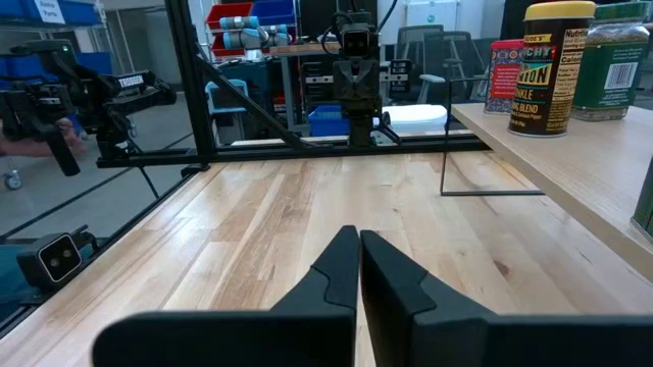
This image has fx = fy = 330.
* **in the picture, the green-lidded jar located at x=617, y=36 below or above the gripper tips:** above
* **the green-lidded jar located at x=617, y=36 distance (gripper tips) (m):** 0.36
